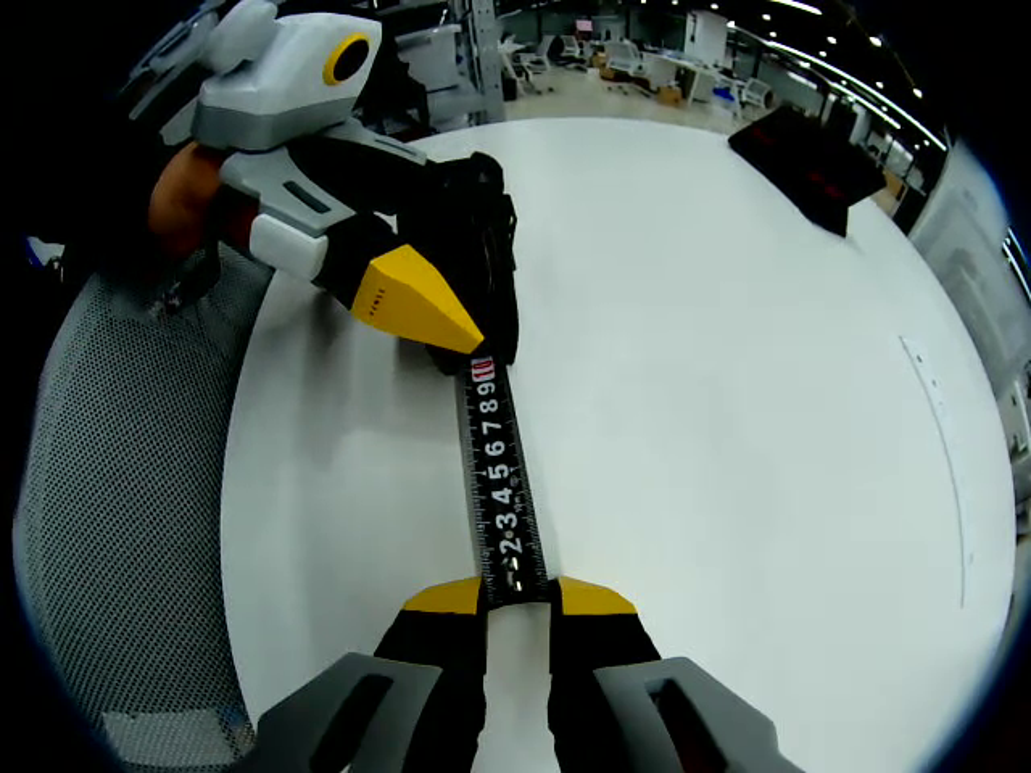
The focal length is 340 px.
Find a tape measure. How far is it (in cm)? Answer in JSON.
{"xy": [513, 572], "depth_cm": 10.9}
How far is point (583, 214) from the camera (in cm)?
21.0
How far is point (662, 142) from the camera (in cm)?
27.6
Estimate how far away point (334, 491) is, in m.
0.145
